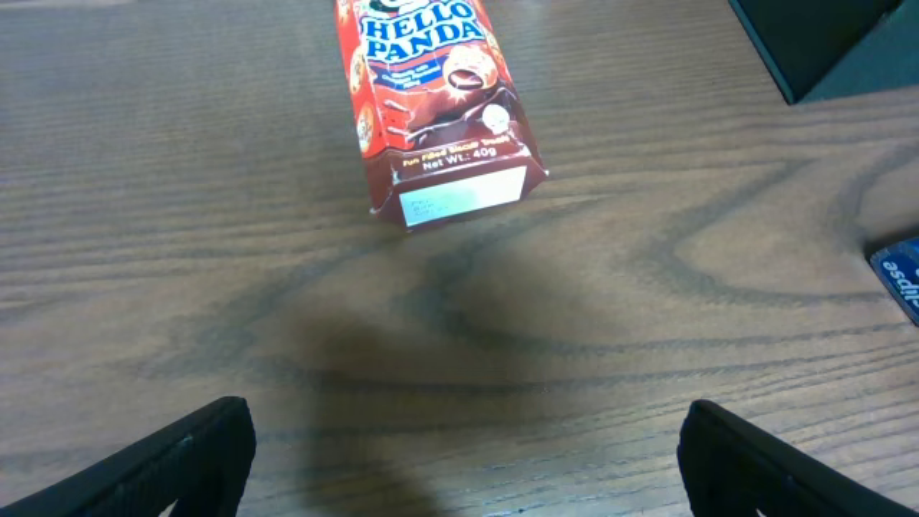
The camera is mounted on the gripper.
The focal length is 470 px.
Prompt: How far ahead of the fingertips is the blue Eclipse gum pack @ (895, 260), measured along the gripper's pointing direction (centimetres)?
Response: approx. 12.1 cm

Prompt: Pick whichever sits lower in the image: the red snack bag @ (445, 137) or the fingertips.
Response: the fingertips

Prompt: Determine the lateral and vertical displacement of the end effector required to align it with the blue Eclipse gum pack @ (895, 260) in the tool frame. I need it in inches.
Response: 7.9 in right, then 0.9 in down

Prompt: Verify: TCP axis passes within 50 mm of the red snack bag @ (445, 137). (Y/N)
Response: Y

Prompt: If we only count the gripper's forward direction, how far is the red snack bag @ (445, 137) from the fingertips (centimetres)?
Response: approx. 12.4 cm

